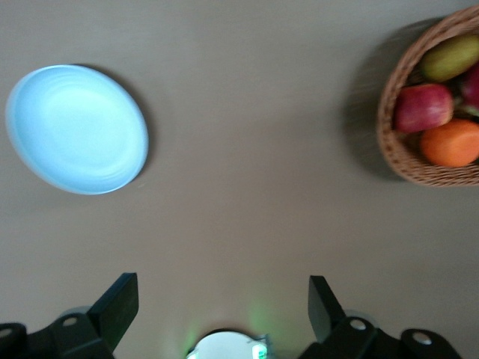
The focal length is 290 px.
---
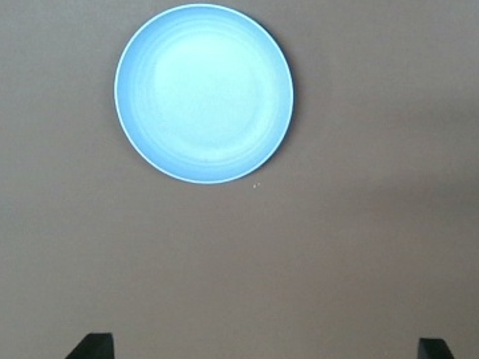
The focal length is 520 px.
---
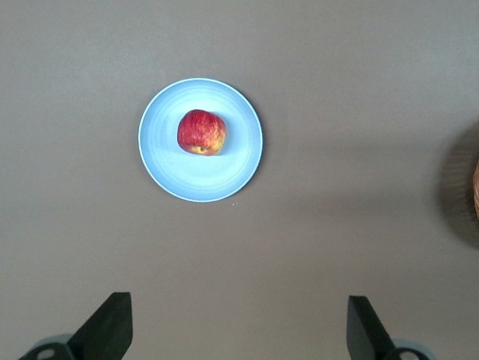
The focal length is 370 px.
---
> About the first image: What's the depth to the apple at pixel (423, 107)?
About 37.0 centimeters from the camera.
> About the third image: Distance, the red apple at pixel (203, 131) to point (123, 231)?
My estimate is 25.3 centimeters.
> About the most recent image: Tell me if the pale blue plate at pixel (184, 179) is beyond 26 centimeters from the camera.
Yes.
